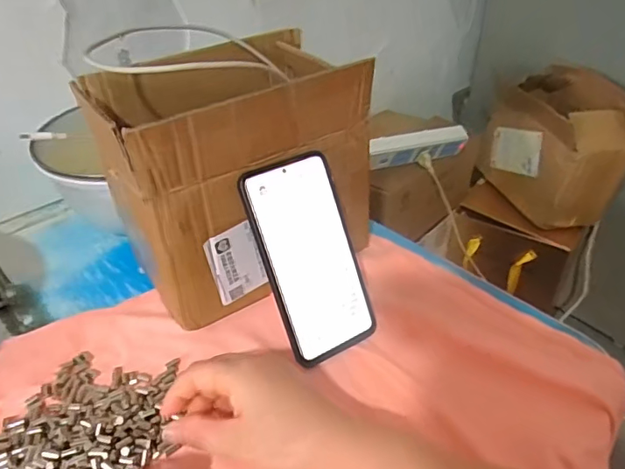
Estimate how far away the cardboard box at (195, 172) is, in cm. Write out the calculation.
Edge pixels: (102, 165), (373, 59)
Real span across the line of sight ≈ 26.3 cm
Span in pixels = √((373 − 102)² + (165 − 59)²) = 291 px
Focal length ≈ 510 px
Depth = focal length × real span ÷ span in pixels = 510 × 26.3 ÷ 291 = 46.1 cm
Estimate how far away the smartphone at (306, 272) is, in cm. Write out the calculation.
Edge pixels: (279, 161), (342, 352)
Real span across the line of sight ≈ 16.2 cm
Span in pixels = √((342 − 279)² + (352 − 161)²) = 201 px
Depth = focal length × real span ÷ span in pixels = 510 × 16.2 ÷ 201 = 41.1 cm
